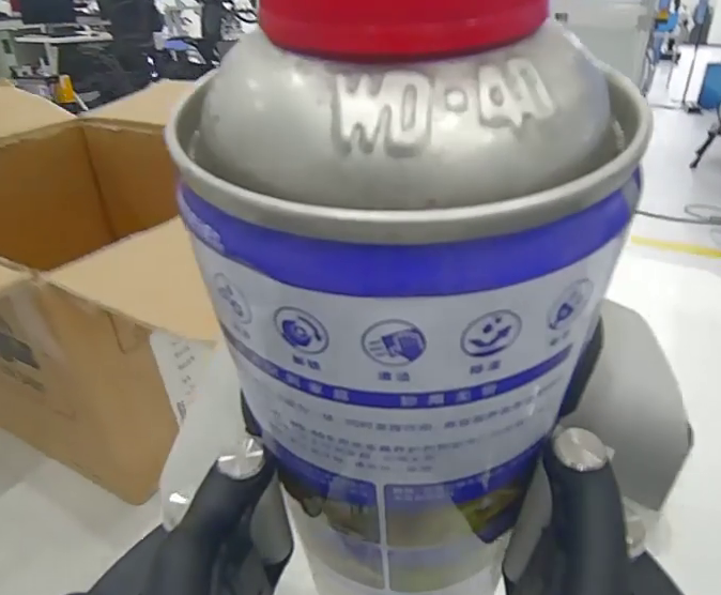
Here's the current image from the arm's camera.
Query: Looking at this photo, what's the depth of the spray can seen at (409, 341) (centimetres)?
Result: 5.9 centimetres
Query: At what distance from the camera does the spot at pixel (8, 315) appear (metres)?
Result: 0.274 metres
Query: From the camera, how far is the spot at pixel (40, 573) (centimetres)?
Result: 27.9 centimetres
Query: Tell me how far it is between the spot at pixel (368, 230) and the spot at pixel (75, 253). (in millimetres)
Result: 583 millimetres
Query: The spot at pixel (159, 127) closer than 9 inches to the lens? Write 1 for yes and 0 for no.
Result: 0
